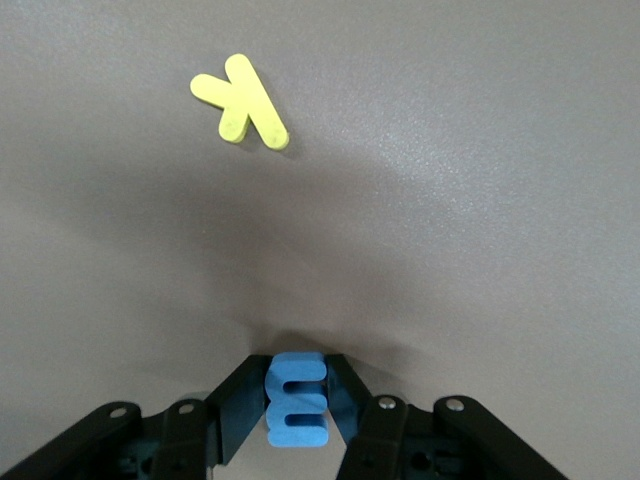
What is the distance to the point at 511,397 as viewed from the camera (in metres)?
0.15

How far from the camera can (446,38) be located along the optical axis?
130mm

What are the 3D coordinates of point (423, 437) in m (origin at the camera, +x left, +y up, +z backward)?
(-0.027, -0.052, -0.103)

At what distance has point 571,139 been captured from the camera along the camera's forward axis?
0.442 ft

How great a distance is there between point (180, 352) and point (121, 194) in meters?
0.06

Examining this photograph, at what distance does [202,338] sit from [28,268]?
7.0 centimetres

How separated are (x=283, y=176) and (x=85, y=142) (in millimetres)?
72

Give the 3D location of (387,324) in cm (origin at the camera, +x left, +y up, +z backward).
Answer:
(-2.5, -3.1, -14.6)

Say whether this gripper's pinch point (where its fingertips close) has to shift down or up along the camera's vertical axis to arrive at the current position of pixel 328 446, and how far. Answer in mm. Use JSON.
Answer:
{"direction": "down", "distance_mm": 22}

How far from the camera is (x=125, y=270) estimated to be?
144 mm

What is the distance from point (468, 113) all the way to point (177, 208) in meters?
0.11

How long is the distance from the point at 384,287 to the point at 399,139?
54 millimetres

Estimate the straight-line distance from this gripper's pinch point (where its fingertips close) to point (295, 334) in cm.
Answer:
3.0

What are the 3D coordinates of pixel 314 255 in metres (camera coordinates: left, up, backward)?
(0.003, -0.005, -0.142)

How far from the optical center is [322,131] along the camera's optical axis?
5.33 inches

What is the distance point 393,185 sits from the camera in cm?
13.8

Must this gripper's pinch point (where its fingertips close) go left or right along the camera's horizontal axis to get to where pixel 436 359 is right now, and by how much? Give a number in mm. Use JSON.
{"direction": "right", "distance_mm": 54}

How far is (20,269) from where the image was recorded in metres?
0.14

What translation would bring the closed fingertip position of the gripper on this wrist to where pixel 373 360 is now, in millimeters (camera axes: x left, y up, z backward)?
(-30, 14, 16)

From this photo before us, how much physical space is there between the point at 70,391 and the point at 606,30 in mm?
235

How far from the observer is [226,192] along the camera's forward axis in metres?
0.14

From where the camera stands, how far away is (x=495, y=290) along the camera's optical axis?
143 millimetres
